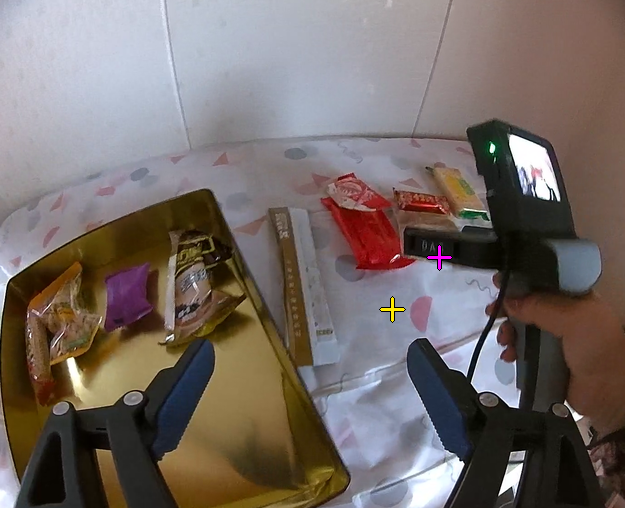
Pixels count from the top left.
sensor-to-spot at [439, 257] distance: 0.175 m
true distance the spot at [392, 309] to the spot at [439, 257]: 0.082 m
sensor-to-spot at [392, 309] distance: 0.242 m
